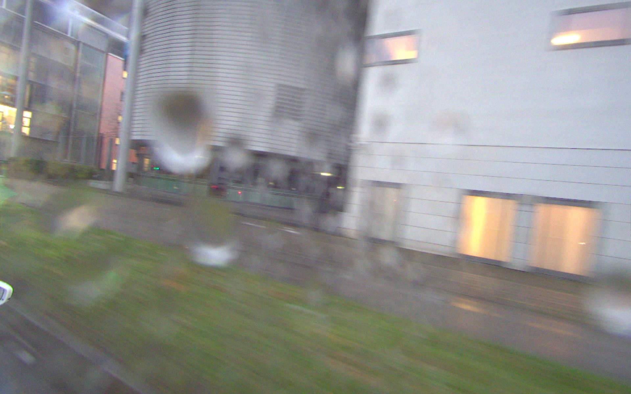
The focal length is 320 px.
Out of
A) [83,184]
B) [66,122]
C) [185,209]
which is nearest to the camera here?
[185,209]

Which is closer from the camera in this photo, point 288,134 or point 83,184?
point 288,134

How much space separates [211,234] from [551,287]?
8836mm

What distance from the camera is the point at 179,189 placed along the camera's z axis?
73.7ft

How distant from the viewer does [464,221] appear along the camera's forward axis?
10.4 m

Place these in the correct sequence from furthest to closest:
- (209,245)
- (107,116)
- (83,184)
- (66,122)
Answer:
1. (107,116)
2. (66,122)
3. (83,184)
4. (209,245)

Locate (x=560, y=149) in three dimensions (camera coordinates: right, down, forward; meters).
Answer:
(6.97, -1.56, 9.28)

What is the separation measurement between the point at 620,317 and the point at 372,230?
7111 millimetres

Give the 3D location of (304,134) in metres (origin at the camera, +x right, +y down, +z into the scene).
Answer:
(-0.78, -4.26, 20.12)

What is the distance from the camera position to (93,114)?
48.6m

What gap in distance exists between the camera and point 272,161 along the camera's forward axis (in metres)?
21.6

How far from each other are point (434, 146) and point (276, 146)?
11148 millimetres

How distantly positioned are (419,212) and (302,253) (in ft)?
16.7

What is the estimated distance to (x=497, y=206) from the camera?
9989mm

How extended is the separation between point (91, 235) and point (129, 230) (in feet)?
6.35

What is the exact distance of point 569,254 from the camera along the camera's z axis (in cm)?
913

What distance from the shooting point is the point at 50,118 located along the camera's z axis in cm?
4393

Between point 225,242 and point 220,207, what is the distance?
925cm

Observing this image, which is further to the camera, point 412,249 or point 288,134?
point 288,134

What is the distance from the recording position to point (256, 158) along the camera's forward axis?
70.8 ft

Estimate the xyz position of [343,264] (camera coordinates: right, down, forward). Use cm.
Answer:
(60, 128, 737)

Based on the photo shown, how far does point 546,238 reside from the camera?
9.38 m

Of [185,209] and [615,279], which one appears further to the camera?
[185,209]
